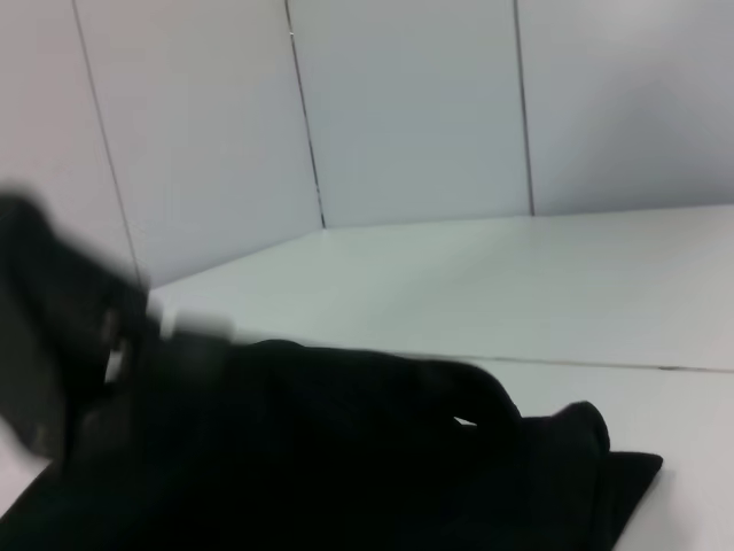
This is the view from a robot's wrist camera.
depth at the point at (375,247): 41 in
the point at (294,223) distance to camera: 48 in
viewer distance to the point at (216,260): 43 in
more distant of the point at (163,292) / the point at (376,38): The point at (376,38)
